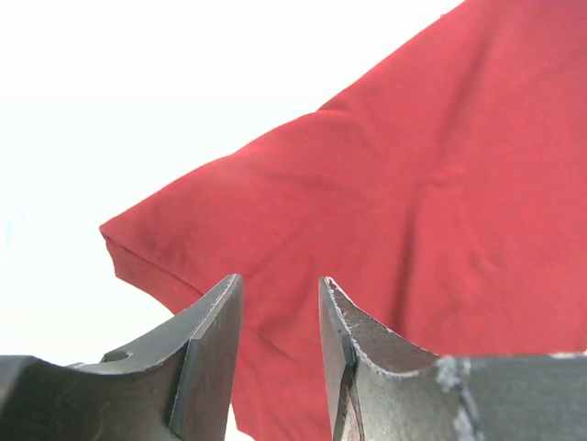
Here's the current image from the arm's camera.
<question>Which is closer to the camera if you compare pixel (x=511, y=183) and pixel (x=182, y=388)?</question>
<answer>Pixel (x=182, y=388)</answer>
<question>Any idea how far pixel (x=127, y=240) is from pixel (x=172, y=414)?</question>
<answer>Roughly 22.7cm</answer>
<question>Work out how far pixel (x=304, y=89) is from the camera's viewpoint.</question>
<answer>Roughly 28.2cm</answer>
